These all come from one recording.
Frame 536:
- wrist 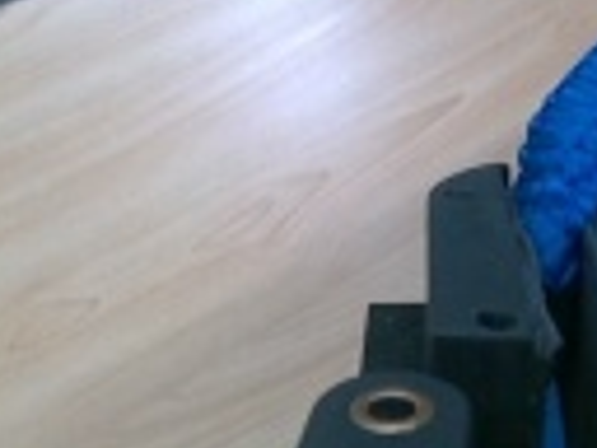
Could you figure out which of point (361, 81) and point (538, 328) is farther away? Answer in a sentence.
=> Point (361, 81) is further away.
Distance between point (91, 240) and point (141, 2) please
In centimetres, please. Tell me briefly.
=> Looks like 15.3 cm.
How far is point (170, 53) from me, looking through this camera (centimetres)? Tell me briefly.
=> Somewhere near 45.7 cm.
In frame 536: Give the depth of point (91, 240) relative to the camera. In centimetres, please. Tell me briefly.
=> 38.1 cm from the camera.
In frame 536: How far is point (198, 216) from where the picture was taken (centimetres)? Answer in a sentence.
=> I'd estimate 38.5 cm.
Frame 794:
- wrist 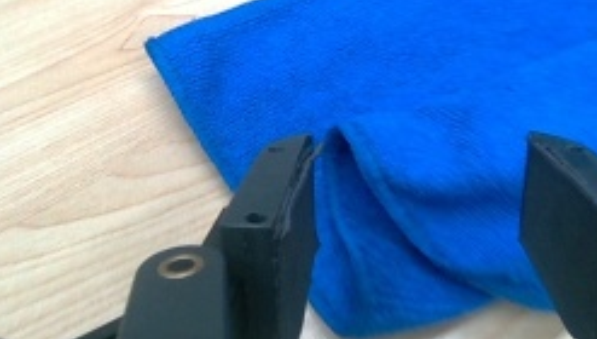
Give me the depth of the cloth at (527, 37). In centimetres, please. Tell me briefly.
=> Roughly 19.4 cm from the viewpoint.
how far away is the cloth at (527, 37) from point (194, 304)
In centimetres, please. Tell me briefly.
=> 17.8 cm or so.
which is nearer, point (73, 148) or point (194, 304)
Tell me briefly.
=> Looks like point (194, 304).
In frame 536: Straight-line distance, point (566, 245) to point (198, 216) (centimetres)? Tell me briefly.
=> About 29.7 cm apart.
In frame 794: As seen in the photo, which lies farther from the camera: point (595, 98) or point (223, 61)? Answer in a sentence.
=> The farther one is point (223, 61).
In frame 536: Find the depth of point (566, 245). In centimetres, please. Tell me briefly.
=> Somewhere near 9.4 cm.
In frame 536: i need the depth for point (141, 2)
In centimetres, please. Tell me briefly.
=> 48.7 cm or so.
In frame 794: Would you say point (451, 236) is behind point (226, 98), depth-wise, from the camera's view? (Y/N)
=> N
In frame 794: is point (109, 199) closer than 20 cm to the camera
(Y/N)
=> Y
